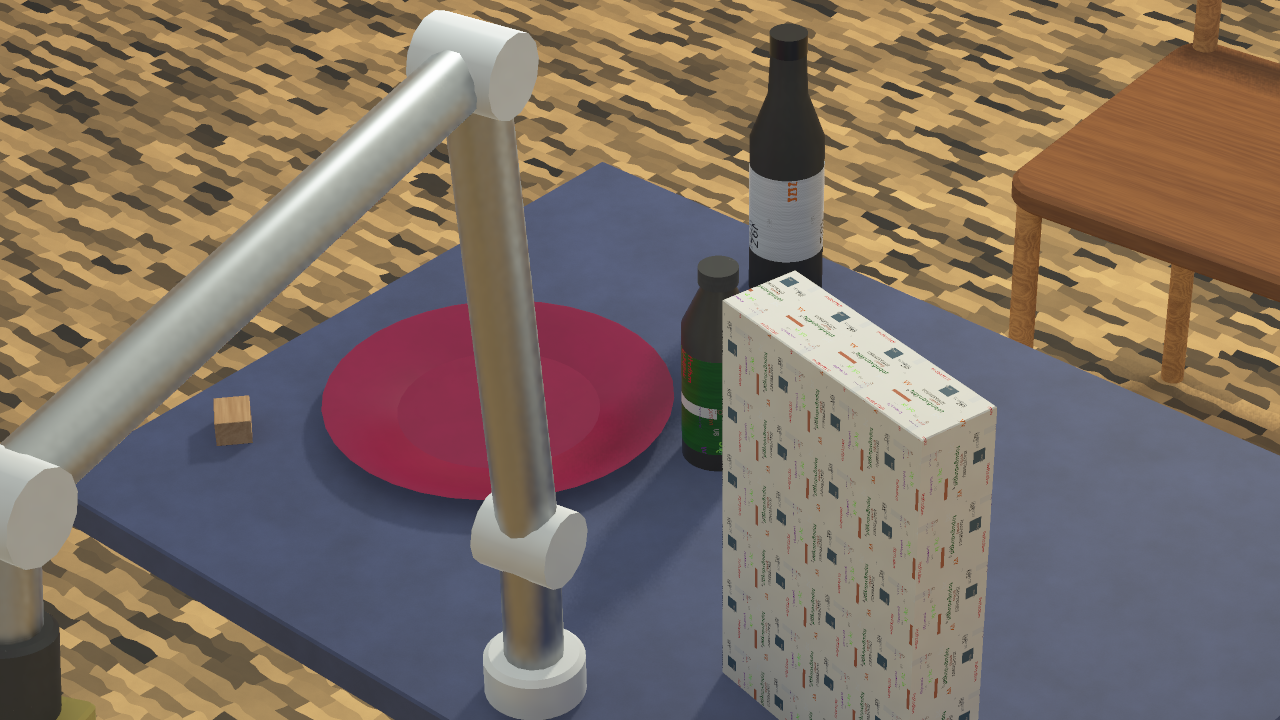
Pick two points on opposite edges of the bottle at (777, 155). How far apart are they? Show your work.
Actual size: about 5.9 cm
Endpoints: (749, 155), (824, 155)
Size in the image = 824 - 749 = 75 px
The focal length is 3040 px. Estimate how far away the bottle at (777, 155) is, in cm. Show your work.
Depth = focal length * actual size / size in the image = 3040 * 5.9 / 75 = 239.1 cm
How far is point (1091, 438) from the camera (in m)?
2.297
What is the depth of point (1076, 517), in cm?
221.5
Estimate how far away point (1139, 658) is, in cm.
208.1
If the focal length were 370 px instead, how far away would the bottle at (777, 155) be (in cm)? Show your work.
Depth = focal length * actual size / size in the image = 370 * 5.9 / 75 = 29.1 cm
